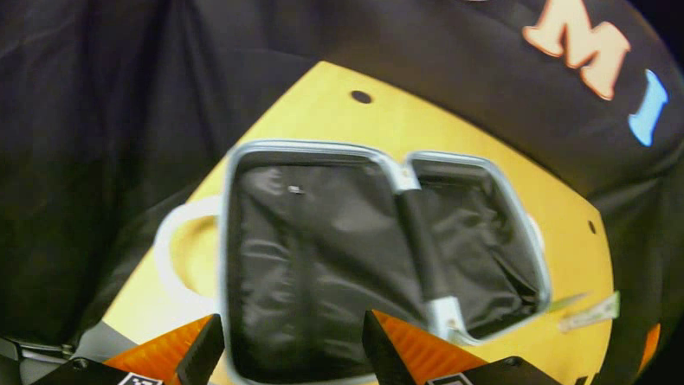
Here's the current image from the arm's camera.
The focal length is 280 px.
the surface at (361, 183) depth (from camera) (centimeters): 36.1
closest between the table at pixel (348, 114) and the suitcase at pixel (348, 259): suitcase
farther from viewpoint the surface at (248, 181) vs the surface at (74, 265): surface at (74, 265)
